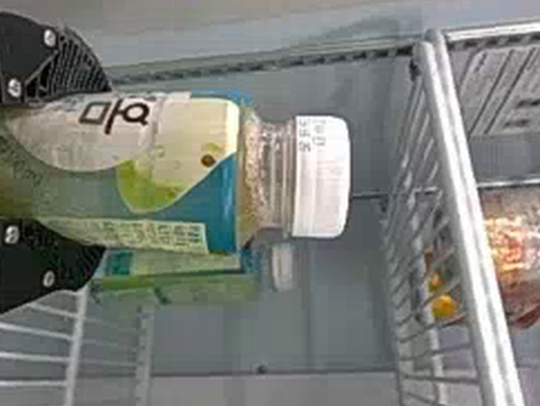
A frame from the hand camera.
A cursor meant for the bottle at (141, 170) was placed on the white cap at (322, 188) by mistake. Which direction, as seen in this photo, corrects it: right or left?

left

Reading the image from left to right, which do you come to first, the bottle at (141, 170) or the white cap at (322, 188)?

the bottle

